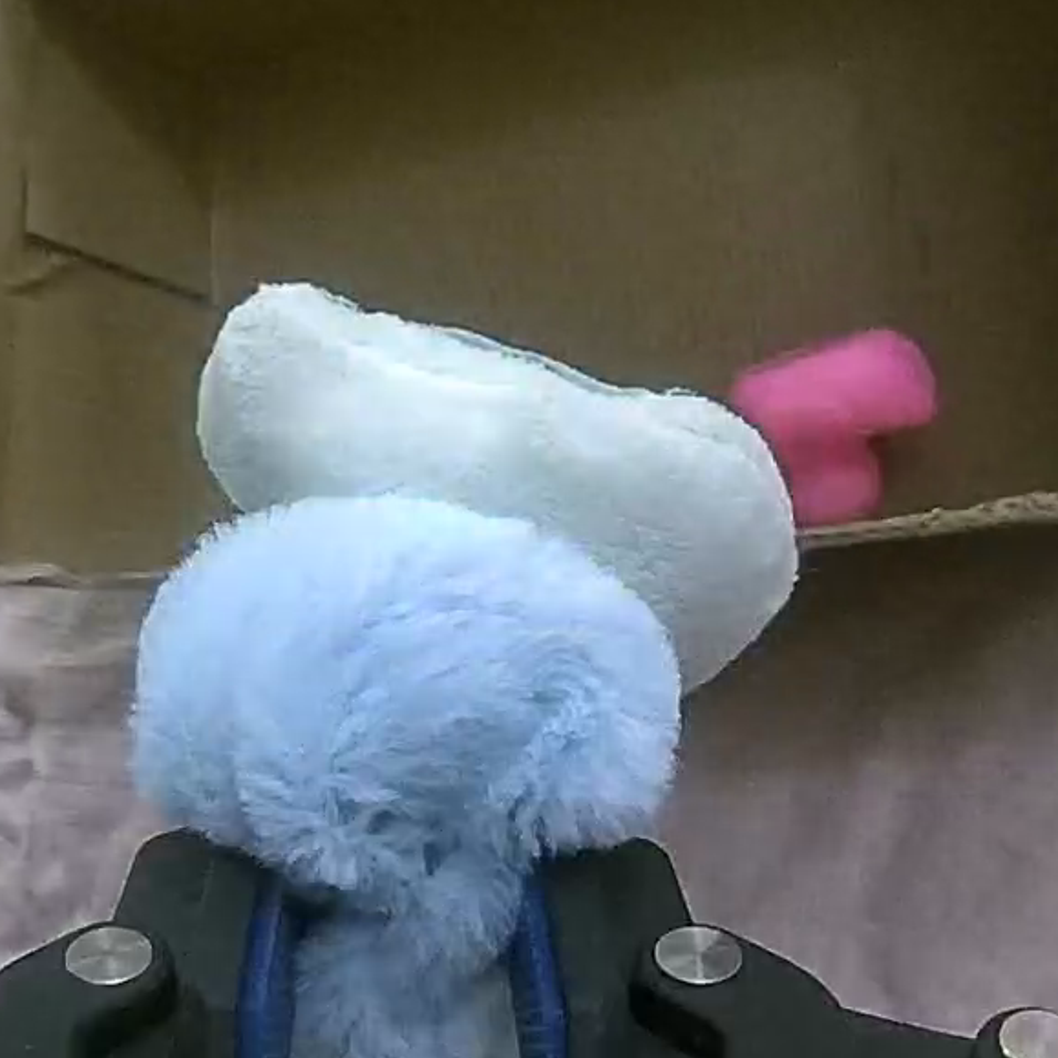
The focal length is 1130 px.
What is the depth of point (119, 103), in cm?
33.6
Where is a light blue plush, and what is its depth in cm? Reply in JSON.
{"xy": [397, 698], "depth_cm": 9.4}
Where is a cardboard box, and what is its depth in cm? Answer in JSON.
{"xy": [702, 15], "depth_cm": 28.6}
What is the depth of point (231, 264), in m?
0.36
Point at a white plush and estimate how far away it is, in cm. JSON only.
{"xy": [326, 393], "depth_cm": 11.6}
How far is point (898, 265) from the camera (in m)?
0.25
